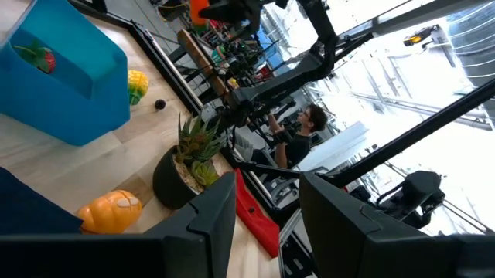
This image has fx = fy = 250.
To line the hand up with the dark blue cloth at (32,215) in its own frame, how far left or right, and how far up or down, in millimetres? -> It's 189 mm left and 72 mm down in the gripper's frame.
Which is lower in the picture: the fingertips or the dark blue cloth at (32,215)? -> The dark blue cloth at (32,215) is lower in the picture.
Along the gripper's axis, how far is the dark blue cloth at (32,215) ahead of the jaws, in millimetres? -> Something like 73 mm.
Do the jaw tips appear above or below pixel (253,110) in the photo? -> The jaw tips appear below pixel (253,110) in the photo.
